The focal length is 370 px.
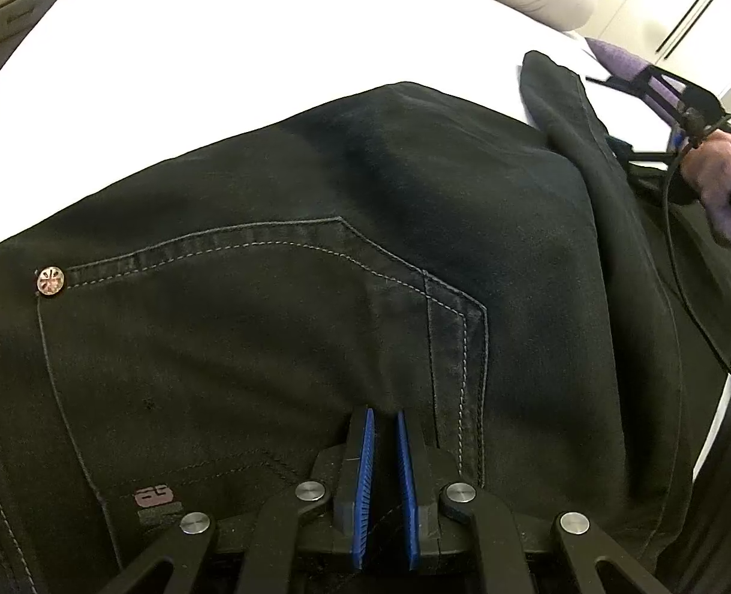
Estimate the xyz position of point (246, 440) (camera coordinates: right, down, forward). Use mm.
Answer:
(-37, 43, 105)

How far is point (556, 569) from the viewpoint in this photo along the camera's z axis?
0.164ft

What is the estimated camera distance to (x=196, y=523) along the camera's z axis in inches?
2.37

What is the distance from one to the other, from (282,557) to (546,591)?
0.053 meters

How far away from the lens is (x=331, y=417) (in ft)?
0.379

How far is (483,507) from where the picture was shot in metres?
0.066

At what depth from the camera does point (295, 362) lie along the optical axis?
0.391 ft

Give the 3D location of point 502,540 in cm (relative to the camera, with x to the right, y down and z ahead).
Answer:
(2.5, 4.5, 5.5)

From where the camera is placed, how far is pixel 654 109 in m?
0.733

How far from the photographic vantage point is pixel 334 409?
117mm

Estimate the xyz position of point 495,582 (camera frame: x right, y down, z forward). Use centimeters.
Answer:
(2.1, 4.6, 4.5)

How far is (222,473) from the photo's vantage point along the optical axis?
9.9cm

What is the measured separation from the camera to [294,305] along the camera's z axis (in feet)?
0.418
